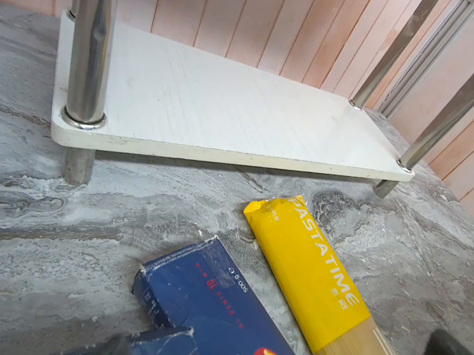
Measured sideways from the fingers, the position of the yellow PASTATIME bag at 326,301 is 4.9 centimetres right.
The straight-line distance between the gripper tips and the narrow Spaghetti box at 192,288 is 14.0 centimetres.
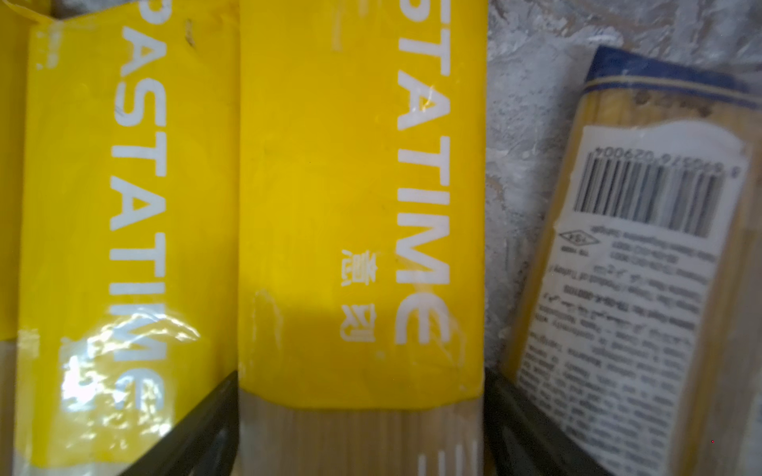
Measured sideways from the fingers, the position of the yellow PASTATIME bag at 131,232 is 7.1 centimetres left.
